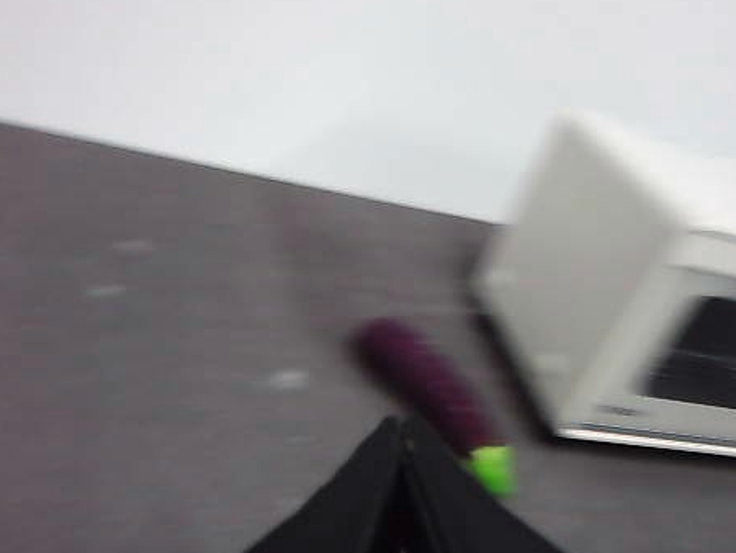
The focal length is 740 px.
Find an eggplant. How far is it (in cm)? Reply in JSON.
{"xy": [430, 386], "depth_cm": 51.0}
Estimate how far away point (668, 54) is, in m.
0.846
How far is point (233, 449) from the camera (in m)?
0.439
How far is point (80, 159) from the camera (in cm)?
68.0
